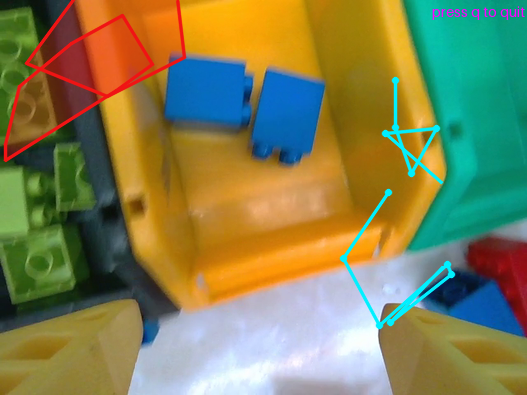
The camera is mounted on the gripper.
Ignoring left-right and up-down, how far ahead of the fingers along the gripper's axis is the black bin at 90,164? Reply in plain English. It's 0.04 m.
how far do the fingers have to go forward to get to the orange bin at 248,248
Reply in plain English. Around 0.07 m to go.
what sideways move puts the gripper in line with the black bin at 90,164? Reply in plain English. 0.06 m left, approximately.
